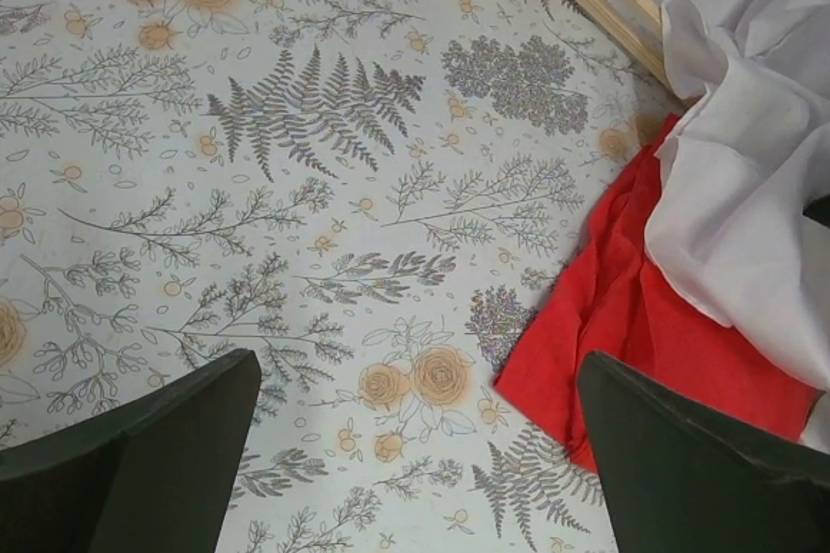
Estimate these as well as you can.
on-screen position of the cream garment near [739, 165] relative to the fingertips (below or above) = Above
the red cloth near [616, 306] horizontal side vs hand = Right
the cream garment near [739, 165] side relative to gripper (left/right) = Right
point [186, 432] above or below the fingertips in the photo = Below
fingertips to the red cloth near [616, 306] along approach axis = 17.2 centimeters
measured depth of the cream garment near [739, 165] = 42.8 centimeters
